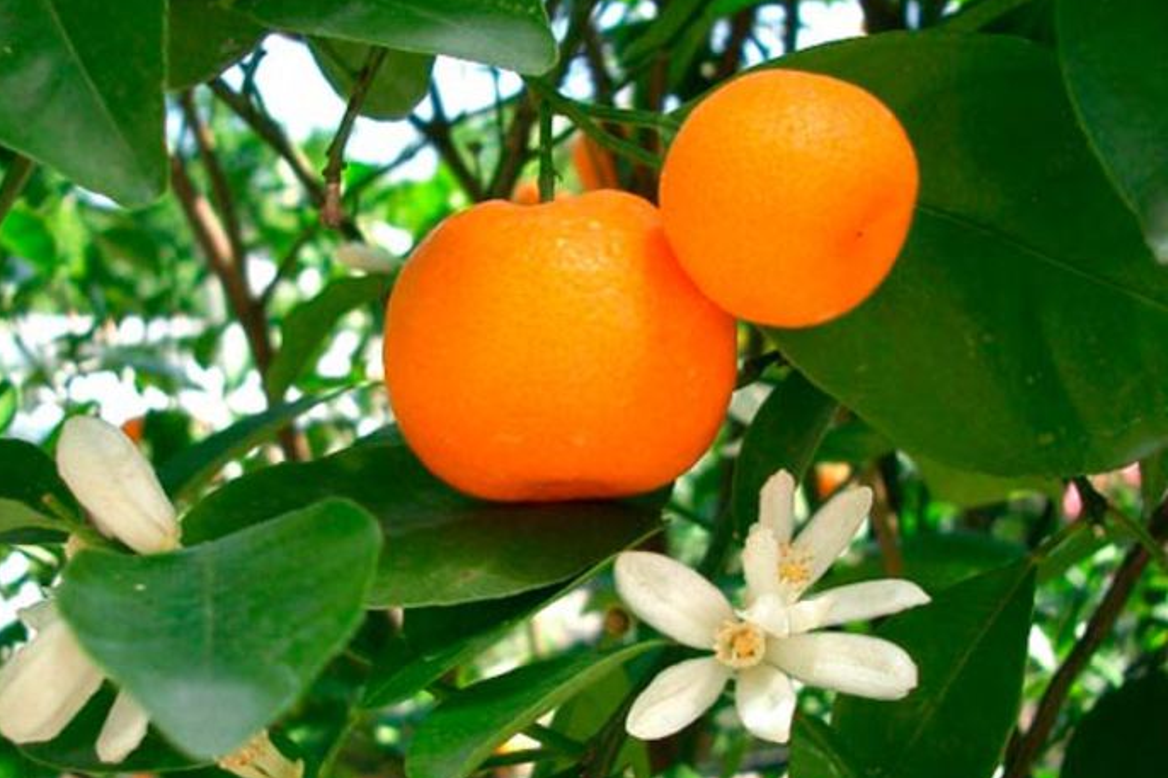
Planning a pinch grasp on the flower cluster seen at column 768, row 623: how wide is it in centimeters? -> 3.2
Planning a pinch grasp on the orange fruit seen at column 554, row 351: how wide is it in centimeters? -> 3.5
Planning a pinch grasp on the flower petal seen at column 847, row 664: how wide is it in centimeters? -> 0.6
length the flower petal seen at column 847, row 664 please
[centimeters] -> 1.6
